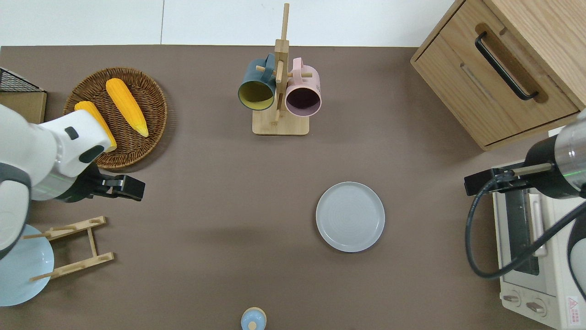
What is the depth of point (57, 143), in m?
0.387
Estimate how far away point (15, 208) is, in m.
0.315
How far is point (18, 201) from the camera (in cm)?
31.8
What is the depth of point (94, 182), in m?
0.465
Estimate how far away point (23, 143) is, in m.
0.333
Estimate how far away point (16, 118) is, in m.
0.334
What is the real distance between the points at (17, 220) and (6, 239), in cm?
2.0
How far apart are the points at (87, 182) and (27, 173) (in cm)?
10.6
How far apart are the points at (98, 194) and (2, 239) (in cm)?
19.7
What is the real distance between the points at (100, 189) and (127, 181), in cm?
4.0
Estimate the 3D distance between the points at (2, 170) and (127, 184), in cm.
19.7
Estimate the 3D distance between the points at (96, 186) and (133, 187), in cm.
5.4
